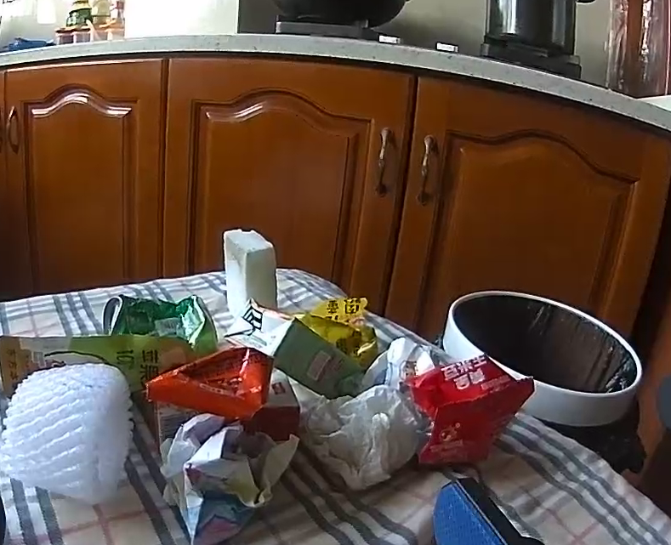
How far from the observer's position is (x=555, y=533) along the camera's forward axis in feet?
0.853

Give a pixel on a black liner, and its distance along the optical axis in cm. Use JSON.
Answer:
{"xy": [548, 358], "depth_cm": 56.5}

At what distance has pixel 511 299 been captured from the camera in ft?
1.839

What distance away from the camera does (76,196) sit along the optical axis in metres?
1.039

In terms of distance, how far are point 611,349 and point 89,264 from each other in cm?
102.7

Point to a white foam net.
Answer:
(71, 430)

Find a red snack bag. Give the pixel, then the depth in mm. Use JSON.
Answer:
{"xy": [467, 400], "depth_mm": 284}

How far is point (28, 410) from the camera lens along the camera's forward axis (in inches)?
8.65

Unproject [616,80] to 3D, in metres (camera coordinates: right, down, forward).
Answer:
(0.737, -0.495, 1.145)

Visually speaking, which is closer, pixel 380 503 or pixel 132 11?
pixel 380 503

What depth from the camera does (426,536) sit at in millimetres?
242

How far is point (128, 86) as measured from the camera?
93.4 centimetres

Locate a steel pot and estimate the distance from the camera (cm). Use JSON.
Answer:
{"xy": [531, 5], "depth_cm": 90.5}

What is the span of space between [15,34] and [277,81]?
1361 mm

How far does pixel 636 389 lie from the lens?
403 mm

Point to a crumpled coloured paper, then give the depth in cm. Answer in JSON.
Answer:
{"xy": [220, 473], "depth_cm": 22.6}

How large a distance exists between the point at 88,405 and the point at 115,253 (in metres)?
0.907

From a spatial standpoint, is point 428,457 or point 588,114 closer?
point 428,457

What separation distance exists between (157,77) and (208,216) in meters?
0.289

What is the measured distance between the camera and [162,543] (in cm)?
21.9

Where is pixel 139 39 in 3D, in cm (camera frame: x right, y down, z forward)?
(-34.9, -45.8, 88.9)

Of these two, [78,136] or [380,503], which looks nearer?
[380,503]

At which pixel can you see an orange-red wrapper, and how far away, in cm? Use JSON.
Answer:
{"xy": [216, 383], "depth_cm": 25.5}
